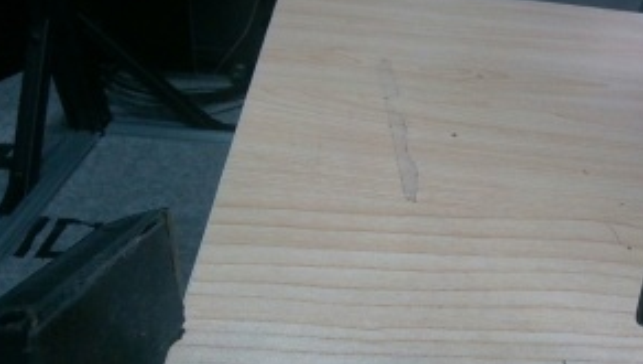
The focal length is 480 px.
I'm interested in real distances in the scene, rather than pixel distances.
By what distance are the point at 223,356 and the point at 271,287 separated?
0.029 meters

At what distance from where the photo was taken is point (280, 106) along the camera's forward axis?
0.265 m

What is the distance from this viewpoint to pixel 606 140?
259mm

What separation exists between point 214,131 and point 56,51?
39.1cm

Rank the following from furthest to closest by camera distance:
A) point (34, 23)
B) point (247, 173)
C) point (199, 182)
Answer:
point (199, 182) > point (34, 23) > point (247, 173)

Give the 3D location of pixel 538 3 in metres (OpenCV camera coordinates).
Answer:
(0.220, -0.181, 0.477)

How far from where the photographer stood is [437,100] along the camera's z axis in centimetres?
28.3

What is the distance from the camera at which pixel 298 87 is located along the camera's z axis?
0.933 ft

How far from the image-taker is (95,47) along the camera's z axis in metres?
1.238

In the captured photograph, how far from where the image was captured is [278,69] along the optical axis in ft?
0.991

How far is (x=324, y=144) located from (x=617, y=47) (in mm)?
309

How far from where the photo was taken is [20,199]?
105.4 centimetres

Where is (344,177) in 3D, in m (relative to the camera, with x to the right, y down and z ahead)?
(0.011, -0.002, 0.216)

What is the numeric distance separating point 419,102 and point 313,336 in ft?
0.565

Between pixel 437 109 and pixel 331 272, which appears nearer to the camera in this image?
pixel 331 272

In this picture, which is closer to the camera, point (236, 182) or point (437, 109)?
point (236, 182)

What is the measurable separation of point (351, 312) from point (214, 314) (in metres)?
0.044

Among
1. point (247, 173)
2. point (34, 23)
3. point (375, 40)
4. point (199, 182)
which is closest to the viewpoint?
point (247, 173)

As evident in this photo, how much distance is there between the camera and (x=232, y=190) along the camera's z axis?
0.674 feet

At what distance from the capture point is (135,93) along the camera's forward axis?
1.391m

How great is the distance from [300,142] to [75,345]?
0.179 metres

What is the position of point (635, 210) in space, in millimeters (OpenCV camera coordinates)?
(145, 13, 207)

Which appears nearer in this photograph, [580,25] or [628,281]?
[628,281]
